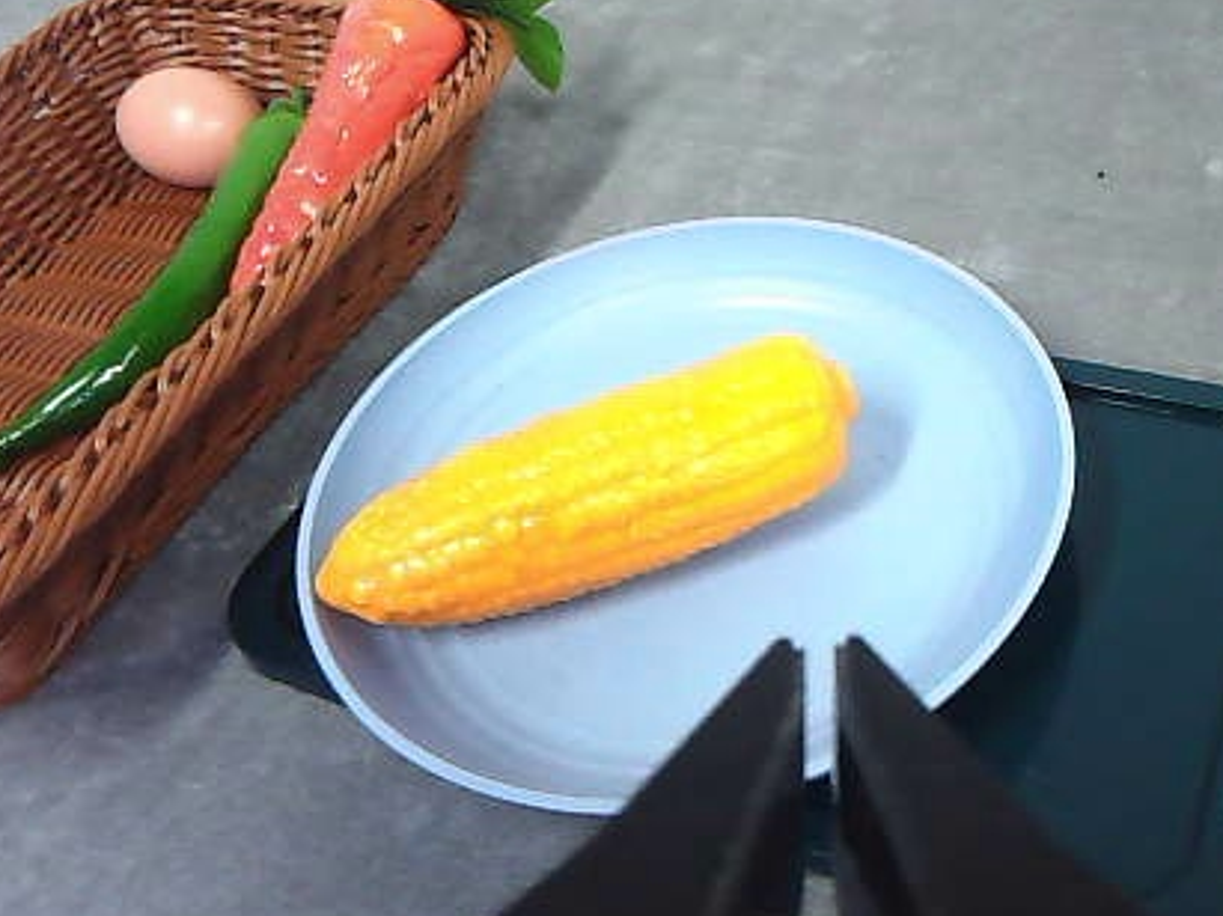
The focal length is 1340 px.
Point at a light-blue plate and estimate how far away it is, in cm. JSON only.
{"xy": [983, 426], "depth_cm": 36.3}
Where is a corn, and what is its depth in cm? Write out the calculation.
Pixel: (596, 483)
Opposite edges: (320, 594), (857, 399)
Size in pixels = √((857 − 320)² + (594 − 399)²) = 571 px
Real size ≈ 13.7 cm
Depth = focal length × real size / size in pixels = 1340 × 13.7 / 571 = 32.2 cm
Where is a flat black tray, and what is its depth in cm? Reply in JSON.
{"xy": [1191, 629], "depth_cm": 32.2}
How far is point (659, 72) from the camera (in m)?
0.55
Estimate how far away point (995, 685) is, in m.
0.32
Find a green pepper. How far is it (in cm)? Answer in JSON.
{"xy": [150, 316], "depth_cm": 42.7}
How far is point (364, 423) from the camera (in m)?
0.37
